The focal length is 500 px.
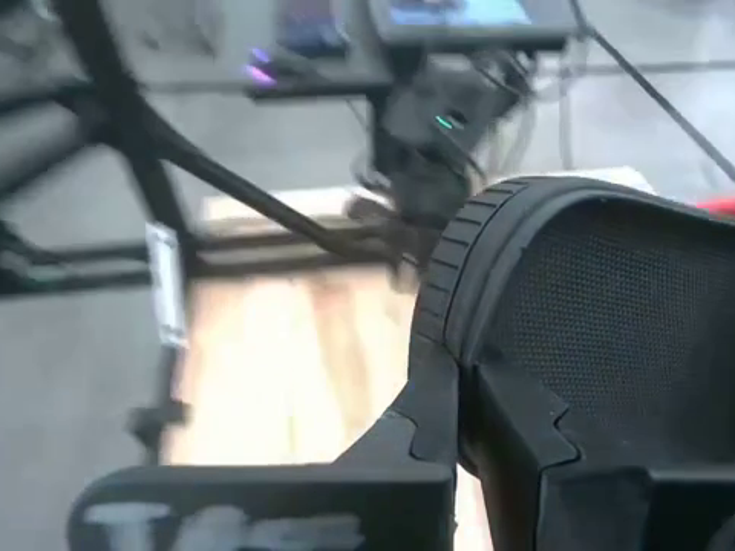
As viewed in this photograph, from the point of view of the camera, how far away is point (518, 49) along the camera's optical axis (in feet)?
3.483

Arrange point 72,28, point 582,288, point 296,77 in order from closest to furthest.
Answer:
point 582,288 → point 72,28 → point 296,77

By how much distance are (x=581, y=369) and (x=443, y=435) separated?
98mm

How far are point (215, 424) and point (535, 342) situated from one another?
1.706ft

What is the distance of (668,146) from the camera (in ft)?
7.465

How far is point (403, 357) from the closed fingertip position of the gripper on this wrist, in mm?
541

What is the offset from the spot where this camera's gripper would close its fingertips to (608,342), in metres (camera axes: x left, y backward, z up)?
(-0.054, -0.040, -0.002)

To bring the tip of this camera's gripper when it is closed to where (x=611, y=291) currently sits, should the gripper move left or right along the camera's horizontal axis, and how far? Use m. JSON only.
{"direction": "right", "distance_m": 0.053}

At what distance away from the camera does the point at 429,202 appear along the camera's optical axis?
0.572m

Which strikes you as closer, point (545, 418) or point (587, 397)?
point (545, 418)

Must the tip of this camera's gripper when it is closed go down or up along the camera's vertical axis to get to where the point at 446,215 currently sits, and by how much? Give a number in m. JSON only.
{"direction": "up", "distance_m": 0.090}

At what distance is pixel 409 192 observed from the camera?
22.64 inches

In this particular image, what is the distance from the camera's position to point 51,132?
2.297 ft

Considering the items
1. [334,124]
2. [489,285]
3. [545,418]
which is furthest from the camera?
[334,124]

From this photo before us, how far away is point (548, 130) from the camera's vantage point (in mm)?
2350

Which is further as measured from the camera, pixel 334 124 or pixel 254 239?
pixel 334 124

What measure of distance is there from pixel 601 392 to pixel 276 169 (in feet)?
7.055

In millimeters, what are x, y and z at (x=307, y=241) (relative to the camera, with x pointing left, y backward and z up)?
(90, -770, 52)

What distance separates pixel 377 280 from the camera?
2.414 feet

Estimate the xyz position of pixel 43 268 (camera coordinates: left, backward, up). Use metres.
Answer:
(0.445, -0.730, 0.009)

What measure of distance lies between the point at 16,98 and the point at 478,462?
750 mm

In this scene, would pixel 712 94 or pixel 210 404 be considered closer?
pixel 210 404

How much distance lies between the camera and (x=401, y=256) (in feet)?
1.983

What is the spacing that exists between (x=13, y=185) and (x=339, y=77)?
604mm

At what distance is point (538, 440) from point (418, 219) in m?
0.525

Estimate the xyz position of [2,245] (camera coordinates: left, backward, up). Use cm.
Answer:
(46.6, -68.3, 3.8)

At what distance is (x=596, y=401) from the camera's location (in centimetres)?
14.9
